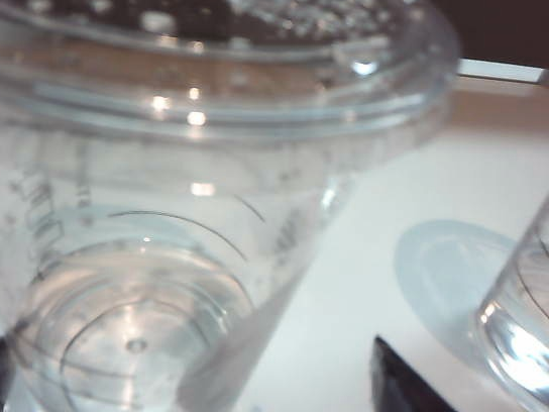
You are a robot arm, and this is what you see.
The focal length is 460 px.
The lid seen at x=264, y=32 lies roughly 37.9 cm from the fingertips.
